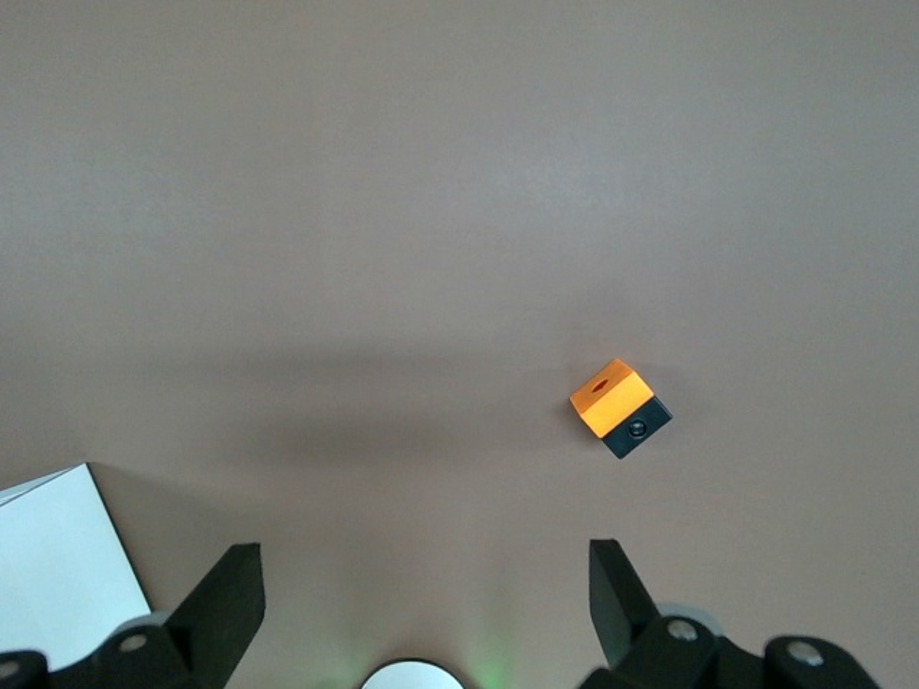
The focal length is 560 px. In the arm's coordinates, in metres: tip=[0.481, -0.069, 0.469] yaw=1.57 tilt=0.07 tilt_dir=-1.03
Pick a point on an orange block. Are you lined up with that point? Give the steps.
Orange block: at (618, 391)
Where the gripper would land: (473, 335)
Gap right in the picture ≈ 0.148 m
Gap up in the picture ≈ -0.048 m
Picture right, in the arm's axes = (cos(yaw), sin(yaw)) = (cos(1.57), sin(1.57)) = (0.001, 1.000)
Picture up, in the arm's axes = (-sin(yaw), cos(yaw)) = (-1.000, 0.001)
Move = gap right × picture right + gap up × picture up = 0.148 × (0.001, 1.000) + (-0.048) × (-1.000, 0.001) = (0.048, 0.148) m
Target = tip + move = (0.481, -0.069) + (0.048, 0.148) = (0.529, 0.079) m
Distance to move = √(0.048² + 0.148²) = 0.156 m
Lined up (within 0.02 m)? 0.156 ≥ 0.02, so no
